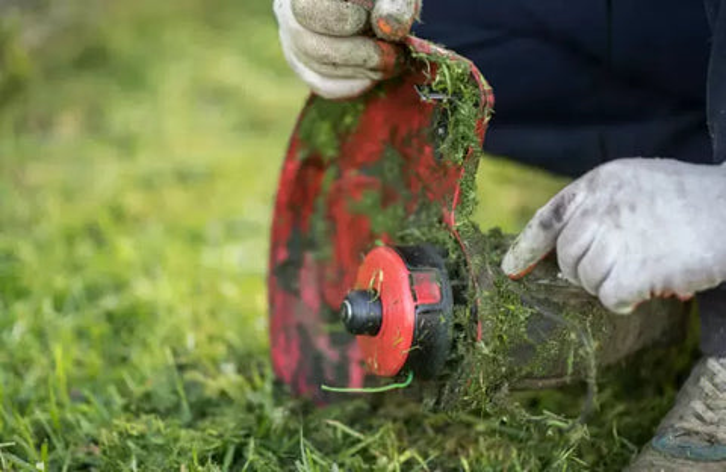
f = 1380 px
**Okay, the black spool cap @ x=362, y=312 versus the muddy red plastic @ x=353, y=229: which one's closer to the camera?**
black spool cap

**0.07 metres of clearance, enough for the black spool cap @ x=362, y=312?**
Yep

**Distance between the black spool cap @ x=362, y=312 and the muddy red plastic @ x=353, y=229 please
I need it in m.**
0.192

